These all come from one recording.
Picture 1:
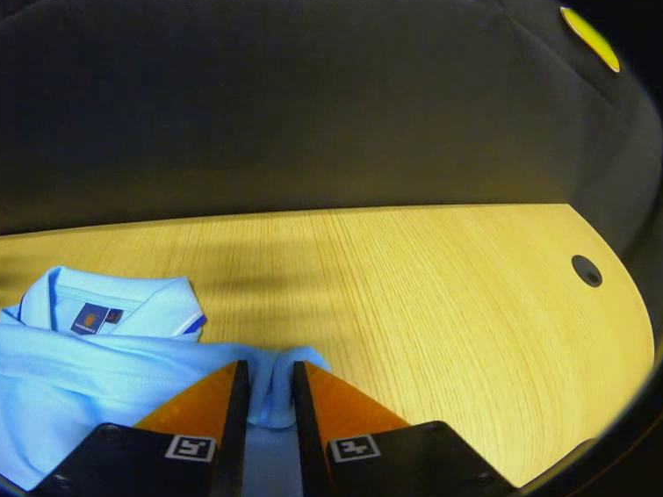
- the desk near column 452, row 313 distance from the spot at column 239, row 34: 0.263 metres
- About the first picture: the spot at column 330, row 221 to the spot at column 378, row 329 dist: 0.130 metres
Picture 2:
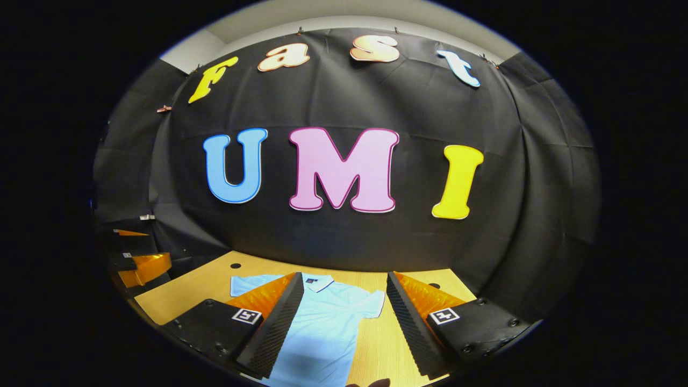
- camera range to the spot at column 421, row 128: 0.499 metres
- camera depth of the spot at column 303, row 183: 0.559 metres
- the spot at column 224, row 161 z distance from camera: 0.545 metres
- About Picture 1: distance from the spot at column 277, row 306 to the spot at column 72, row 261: 0.206 metres
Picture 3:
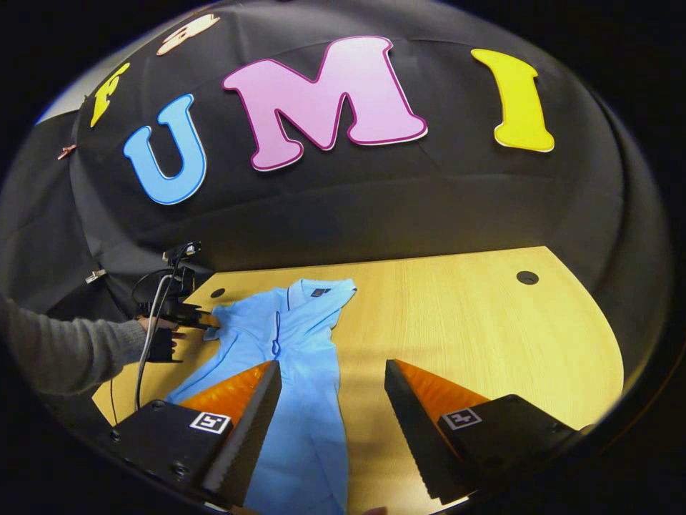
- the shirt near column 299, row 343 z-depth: 0.369 metres
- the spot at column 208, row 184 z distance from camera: 0.465 metres
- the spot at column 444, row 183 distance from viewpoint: 0.415 metres
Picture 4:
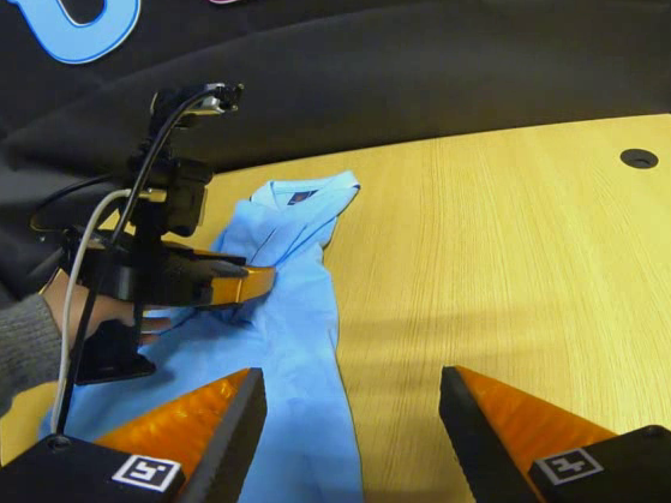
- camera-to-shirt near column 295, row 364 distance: 0.310 metres
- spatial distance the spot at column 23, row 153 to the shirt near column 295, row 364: 0.842 metres
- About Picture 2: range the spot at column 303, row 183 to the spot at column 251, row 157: 0.223 metres
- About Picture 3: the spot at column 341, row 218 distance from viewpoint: 0.510 metres
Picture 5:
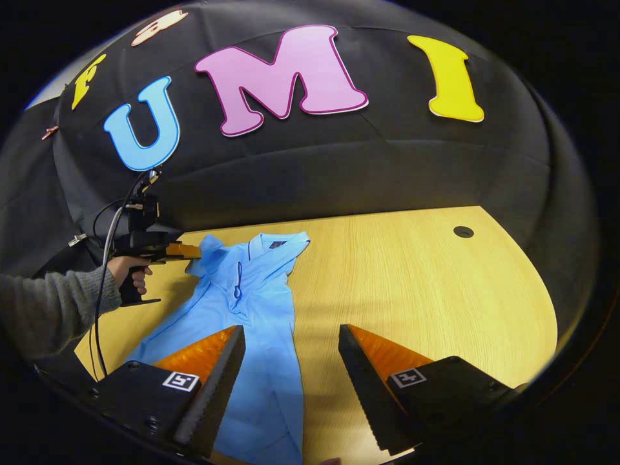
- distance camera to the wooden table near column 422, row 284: 0.305 metres
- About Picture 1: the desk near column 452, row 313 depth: 0.203 metres
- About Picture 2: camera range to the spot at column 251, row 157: 0.535 metres
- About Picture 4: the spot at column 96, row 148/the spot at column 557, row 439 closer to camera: The spot at column 557, row 439
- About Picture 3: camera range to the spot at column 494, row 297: 0.352 metres
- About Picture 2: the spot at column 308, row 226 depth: 0.606 metres
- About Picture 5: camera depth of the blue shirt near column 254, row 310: 0.327 metres
